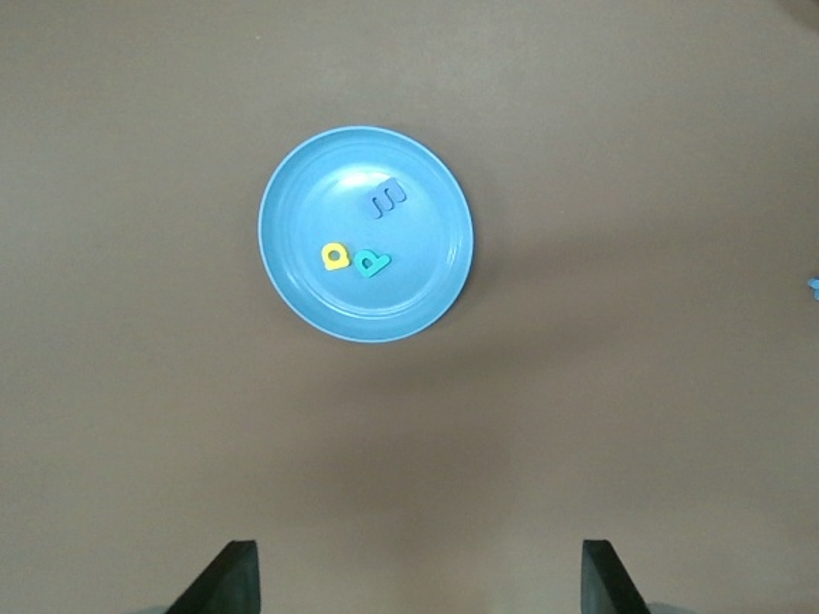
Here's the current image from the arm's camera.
Where is the plate at (365, 235) left-right relative to the gripper fingers, and how far? I need it in millimeters. Answer in JSON. Use signs: + is left.
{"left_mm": 77}

Robot self-check: advance 780 millimetres in gripper direction; still short of the plate at (365, 235)? Answer in JSON.
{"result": false}

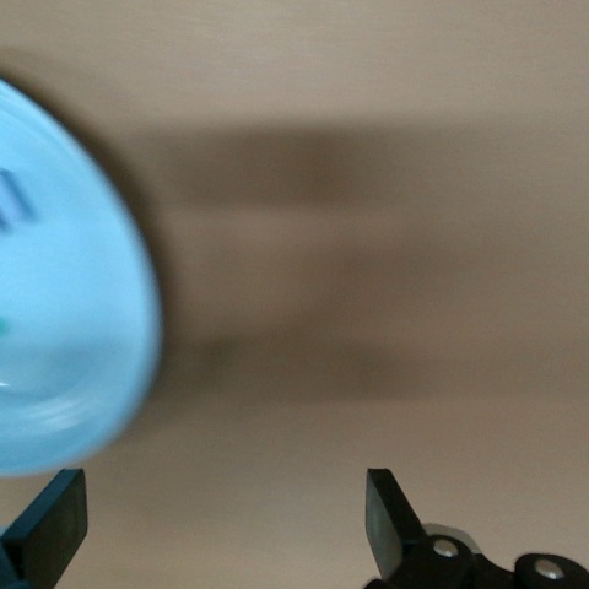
Where is the blue plate at (47, 367) left-right relative to the gripper fingers, and how far? I need it in millimeters. Answer in JSON. Positive means left.
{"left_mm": 93}

Robot self-check: advance 35 millimetres in gripper direction; still short of the blue plate at (47, 367)? Answer in JSON.
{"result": true}

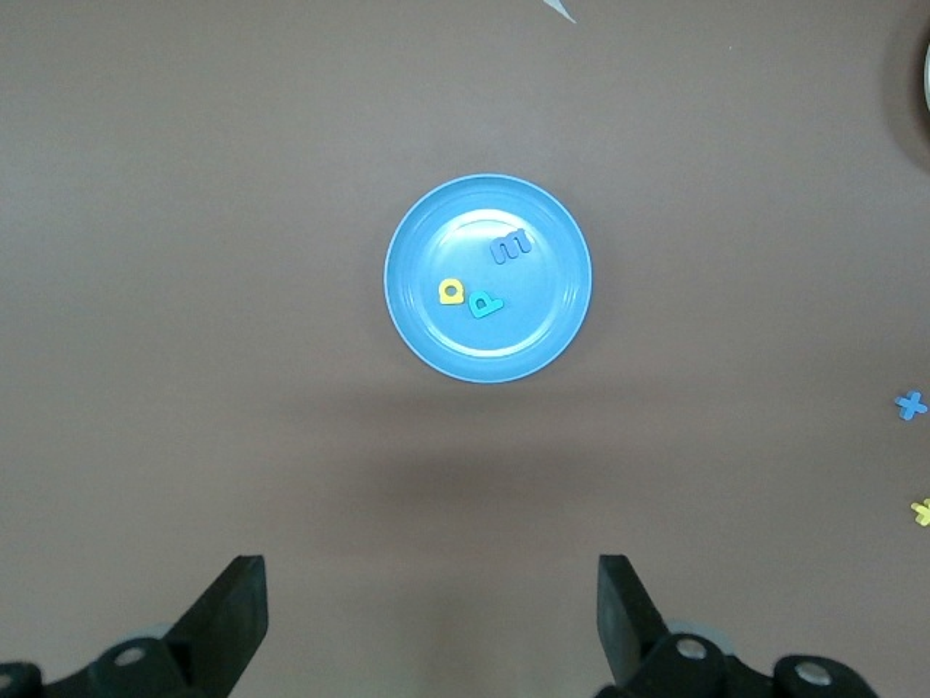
Robot self-check: advance 300 millimetres in gripper direction; still short of the blue plate at (436, 327)? Answer in JSON.
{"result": true}

